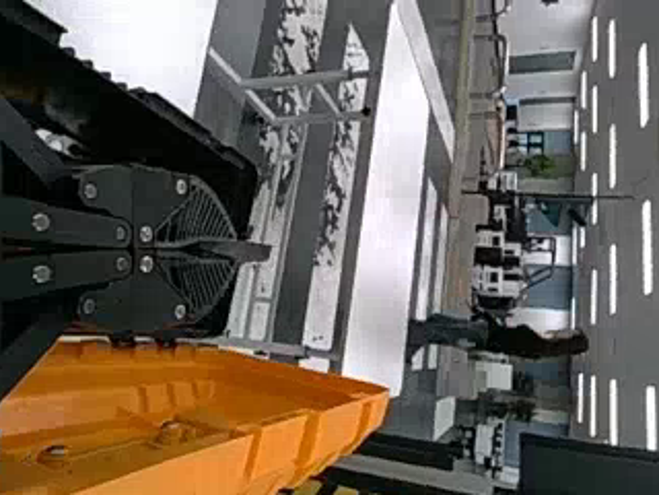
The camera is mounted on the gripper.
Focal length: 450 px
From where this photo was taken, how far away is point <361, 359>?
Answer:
Approx. 1.236 metres
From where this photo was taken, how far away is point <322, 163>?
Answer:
Approx. 2.640 metres
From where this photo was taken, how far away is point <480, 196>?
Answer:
Approx. 6.330 metres
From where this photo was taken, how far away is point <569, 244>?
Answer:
Approx. 10.211 metres
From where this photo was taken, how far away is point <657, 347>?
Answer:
Approx. 4.860 metres
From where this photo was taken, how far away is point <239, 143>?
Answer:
Approx. 1.897 metres
